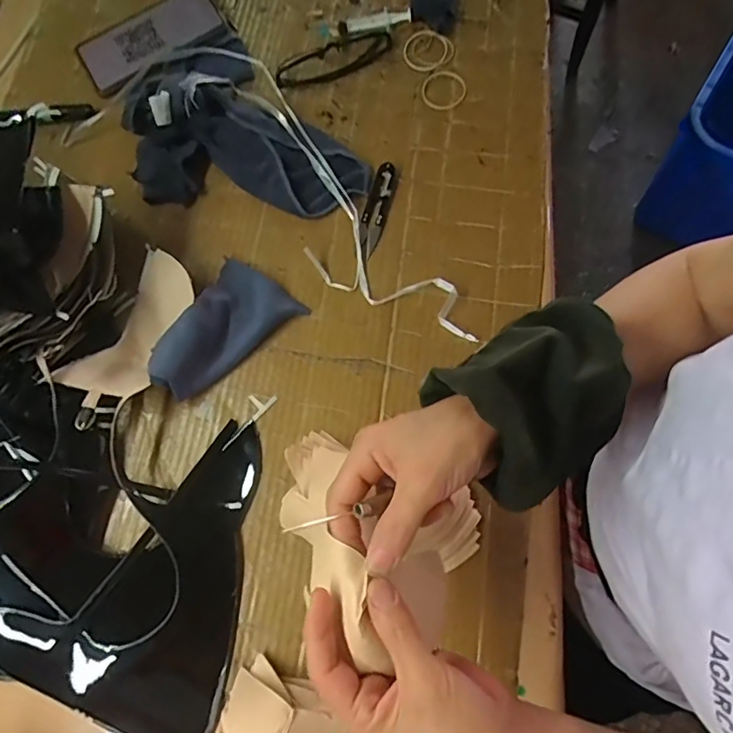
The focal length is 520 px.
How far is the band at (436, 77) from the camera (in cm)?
55.6
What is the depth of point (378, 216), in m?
0.52
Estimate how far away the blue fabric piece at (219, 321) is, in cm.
47.7
